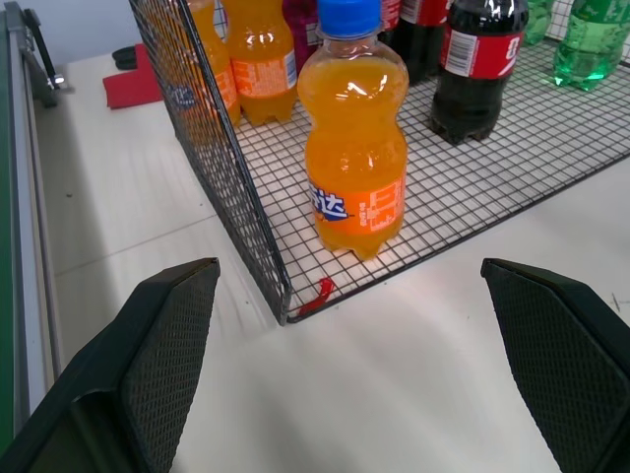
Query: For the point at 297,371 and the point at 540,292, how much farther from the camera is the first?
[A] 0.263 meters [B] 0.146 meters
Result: B
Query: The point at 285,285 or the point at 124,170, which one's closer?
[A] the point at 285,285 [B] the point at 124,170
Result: A
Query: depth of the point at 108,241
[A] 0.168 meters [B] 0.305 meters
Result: B
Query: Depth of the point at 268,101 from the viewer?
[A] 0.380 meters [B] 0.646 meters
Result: A
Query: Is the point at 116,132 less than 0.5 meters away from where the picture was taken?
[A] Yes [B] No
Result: A
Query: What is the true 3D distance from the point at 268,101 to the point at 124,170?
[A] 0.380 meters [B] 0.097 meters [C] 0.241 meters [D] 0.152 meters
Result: D
